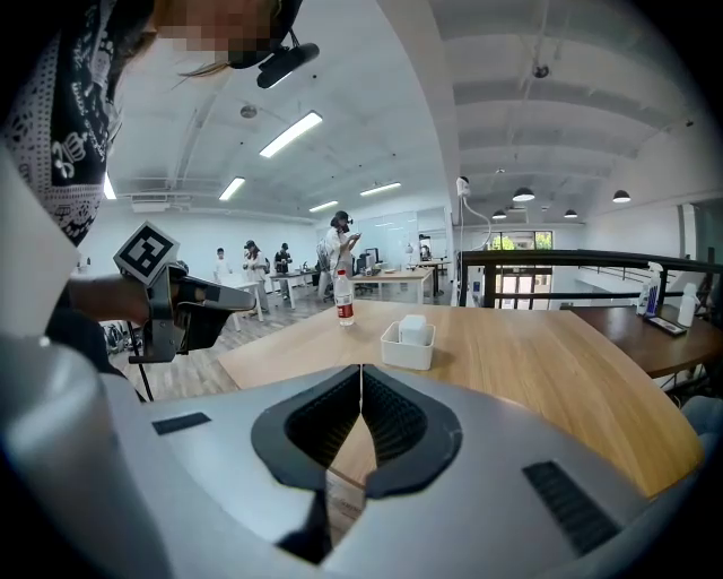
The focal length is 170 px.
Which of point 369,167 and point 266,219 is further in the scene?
point 266,219

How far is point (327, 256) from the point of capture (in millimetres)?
2344

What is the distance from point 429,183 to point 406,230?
162.1cm

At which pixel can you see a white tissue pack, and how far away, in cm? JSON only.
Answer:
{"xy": [415, 328], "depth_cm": 37.9}

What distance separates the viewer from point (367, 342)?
1.745 ft

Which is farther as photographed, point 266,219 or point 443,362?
point 266,219

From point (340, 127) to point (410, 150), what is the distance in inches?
75.05

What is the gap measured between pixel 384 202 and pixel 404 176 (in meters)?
1.056

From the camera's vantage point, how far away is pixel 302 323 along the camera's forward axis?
72.7 centimetres

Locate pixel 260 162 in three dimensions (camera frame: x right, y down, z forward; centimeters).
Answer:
(-250.4, -303.1, 332.2)

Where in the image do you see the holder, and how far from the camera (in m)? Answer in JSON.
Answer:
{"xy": [407, 348], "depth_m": 0.375}

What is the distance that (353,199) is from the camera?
5.683 meters

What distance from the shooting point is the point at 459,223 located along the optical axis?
5038 millimetres

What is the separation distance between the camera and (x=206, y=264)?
379.4 centimetres

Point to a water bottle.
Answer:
(343, 295)

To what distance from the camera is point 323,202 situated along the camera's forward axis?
5817 mm

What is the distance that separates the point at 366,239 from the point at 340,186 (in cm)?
205.3

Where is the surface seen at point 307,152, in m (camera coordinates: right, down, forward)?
(-1.301, -3.196, 3.408)

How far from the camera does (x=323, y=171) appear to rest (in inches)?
172.69

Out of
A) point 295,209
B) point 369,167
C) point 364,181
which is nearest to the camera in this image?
point 369,167
